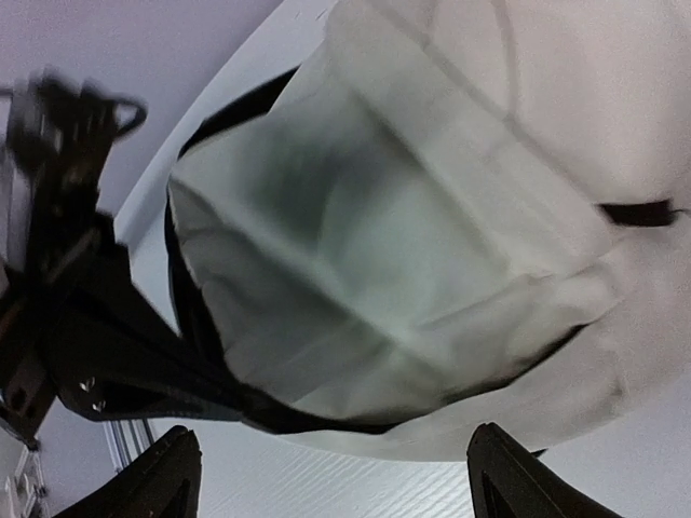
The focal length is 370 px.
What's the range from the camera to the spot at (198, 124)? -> Approximately 52.8 centimetres.
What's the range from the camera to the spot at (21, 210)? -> Approximately 6.7 centimetres.
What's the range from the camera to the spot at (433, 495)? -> Approximately 19.3 centimetres.
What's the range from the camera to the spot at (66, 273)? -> Approximately 11.6 centimetres.
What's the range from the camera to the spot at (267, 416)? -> Approximately 14.3 centimetres.
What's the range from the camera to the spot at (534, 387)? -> Approximately 15.4 centimetres.
